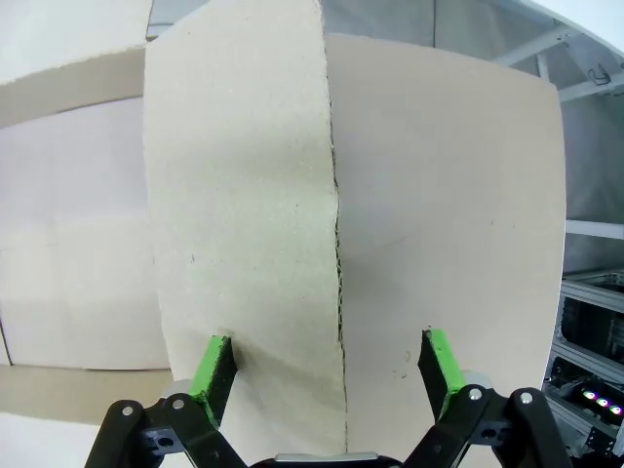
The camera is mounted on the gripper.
| range to the surface at (22, 133) | 26.3 cm |
| depth reading for the surface at (83, 440) | 21.8 cm |
| the surface at (493, 78) distance to camera | 28.2 cm |
| depth at the surface at (340, 72) | 26.9 cm |
| the surface at (129, 190) depth (from camera) | 27.8 cm |
| viewer distance to the surface at (534, 321) | 30.4 cm |
| the surface at (80, 253) range from camera | 28.1 cm |
